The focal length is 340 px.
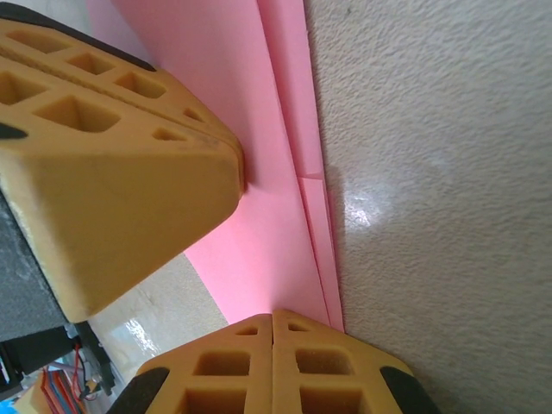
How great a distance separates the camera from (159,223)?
6.2 cm

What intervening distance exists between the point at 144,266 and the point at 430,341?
2.14 inches

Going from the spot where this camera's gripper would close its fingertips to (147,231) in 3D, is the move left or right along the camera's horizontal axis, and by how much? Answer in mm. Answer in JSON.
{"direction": "left", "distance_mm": 23}

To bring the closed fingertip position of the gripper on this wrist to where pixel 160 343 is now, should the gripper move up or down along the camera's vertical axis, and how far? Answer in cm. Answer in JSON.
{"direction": "down", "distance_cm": 4.3}

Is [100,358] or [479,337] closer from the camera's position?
[479,337]

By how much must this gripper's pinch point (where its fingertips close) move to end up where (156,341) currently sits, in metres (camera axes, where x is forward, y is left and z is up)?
(0.101, 0.068, -0.045)

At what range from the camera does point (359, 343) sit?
72 mm

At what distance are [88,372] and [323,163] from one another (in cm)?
47.4

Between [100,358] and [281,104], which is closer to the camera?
[281,104]

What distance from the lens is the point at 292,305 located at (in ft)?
0.283

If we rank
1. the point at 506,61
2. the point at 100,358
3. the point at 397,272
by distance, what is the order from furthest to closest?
the point at 100,358
the point at 397,272
the point at 506,61

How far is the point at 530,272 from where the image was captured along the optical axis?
0.046m

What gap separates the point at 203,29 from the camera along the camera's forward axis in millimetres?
76

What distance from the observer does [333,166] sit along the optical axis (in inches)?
2.52

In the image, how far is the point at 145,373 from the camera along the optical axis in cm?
6.2

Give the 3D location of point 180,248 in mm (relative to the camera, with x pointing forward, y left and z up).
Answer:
(69, 19, -9)

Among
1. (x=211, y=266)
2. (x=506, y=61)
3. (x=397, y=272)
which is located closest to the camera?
(x=506, y=61)

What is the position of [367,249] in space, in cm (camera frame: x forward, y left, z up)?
(6.4, -1.8, -0.8)

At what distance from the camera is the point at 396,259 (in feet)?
0.198

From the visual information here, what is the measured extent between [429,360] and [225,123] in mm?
65

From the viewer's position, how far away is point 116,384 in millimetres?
373

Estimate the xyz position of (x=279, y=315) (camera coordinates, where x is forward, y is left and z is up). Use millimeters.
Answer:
(86, -2, -28)

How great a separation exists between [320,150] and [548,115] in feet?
0.112

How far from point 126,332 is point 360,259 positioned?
0.770 ft

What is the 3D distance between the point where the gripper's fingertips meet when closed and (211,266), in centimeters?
3.1

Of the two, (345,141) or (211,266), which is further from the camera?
(211,266)

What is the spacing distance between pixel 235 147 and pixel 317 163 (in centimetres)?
2.0
